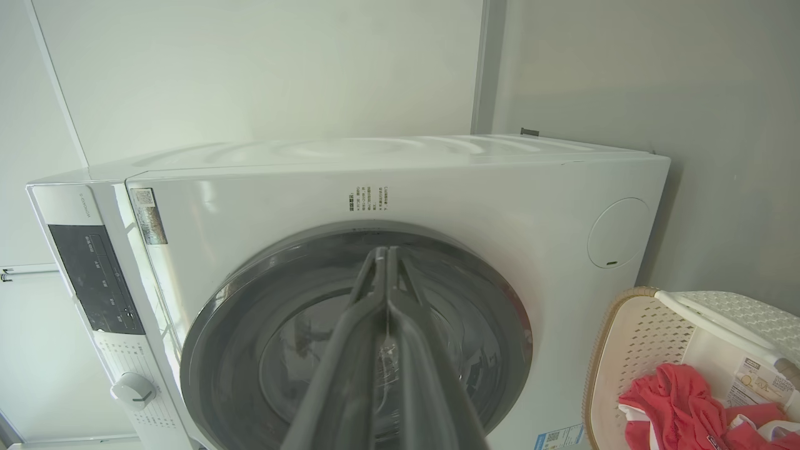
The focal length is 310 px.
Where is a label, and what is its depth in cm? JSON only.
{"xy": [367, 199], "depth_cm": 36.0}
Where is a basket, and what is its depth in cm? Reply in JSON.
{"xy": [651, 336], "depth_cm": 41.1}
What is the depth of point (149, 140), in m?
0.812
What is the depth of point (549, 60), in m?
0.702
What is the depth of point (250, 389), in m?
0.424
